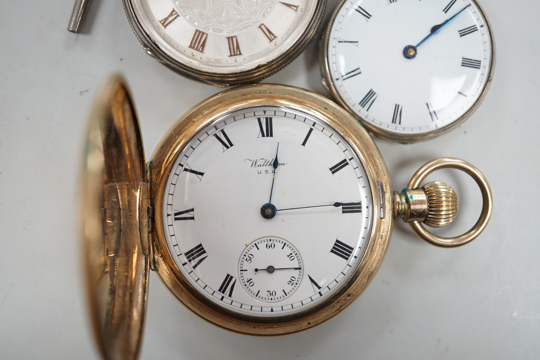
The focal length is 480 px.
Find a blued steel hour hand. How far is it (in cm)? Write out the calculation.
Pixel: (434, 31)
Edges: (403, 55), (470, 4)
Span in pixels = √((470 − 403)² + (55 − 4)²) = 84 px
Real span ≈ 1.8 cm
Depth = focal length × real span / span in pixels = 480 × 1.8 / 84 = 10.3 cm
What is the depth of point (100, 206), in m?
0.08
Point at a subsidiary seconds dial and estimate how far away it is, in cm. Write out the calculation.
Pixel: (270, 269)
Edges: (260, 299), (281, 238)
Span in pixels = √((281 − 260)² + (299 − 238)²) = 65 px
Real span ≈ 1.2 cm
Depth = focal length × real span / span in pixels = 480 × 1.2 / 65 = 8.9 cm
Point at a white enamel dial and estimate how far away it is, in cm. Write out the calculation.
Pixel: (288, 223)
Edges: (175, 260), (359, 161)
Span in pixels = √((359 − 175)² + (260 − 161)²) = 209 px
Real span ≈ 4.1 cm
Depth = focal length × real span / span in pixels = 480 × 4.1 / 209 = 9.4 cm
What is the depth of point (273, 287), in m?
0.09
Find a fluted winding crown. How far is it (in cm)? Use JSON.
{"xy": [440, 204], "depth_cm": 9.6}
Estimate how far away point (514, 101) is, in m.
0.11
